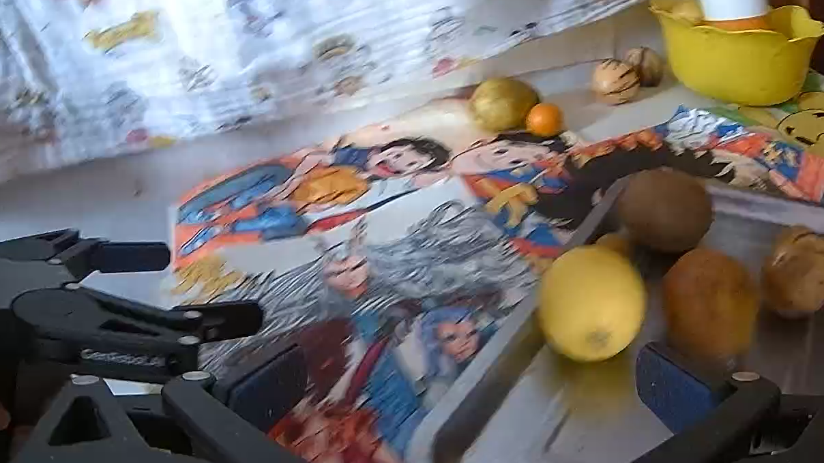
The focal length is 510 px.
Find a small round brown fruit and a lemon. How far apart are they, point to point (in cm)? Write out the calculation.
Small round brown fruit: pixel (800, 266), depth ≈ 23.0 cm
Lemon: pixel (592, 300), depth ≈ 22.8 cm
Difference in the image plane ≈ 12.1 cm
Depth difference = 23.0 − 22.8 = 0.2 cm
Distance = √(difference in the image plane² + depth difference²) = √(12.1² + 0.2²) = 12.1 cm
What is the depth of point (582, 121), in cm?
50.6
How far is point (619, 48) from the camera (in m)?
0.593
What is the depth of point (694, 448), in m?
0.062
